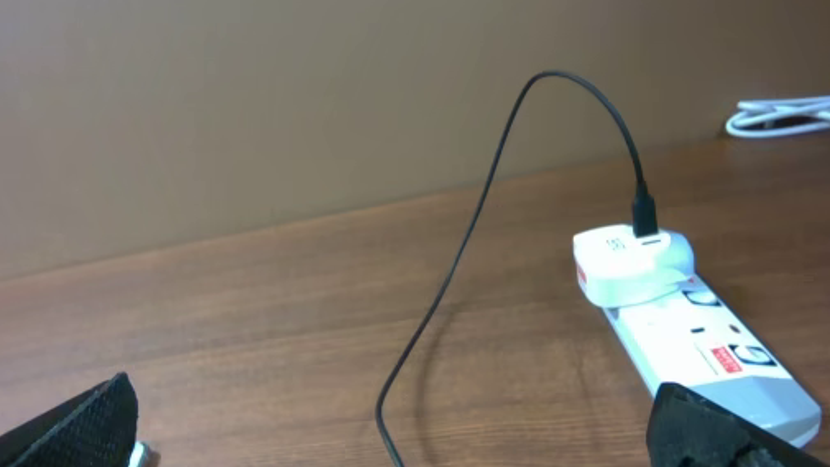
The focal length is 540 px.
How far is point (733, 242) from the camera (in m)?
0.414
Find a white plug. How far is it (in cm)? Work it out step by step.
Location: (633, 268)
Opposite edges: (578, 272), (693, 253)
Span in pixels = sqrt((693 - 578)^2 + (272 - 253)^2) = 117 px
True span: about 7.1 cm
Distance = focal length * true span / span in pixels = 540 * 7.1 / 117 = 32.8 cm
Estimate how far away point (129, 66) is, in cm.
58.7
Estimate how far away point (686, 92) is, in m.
0.577
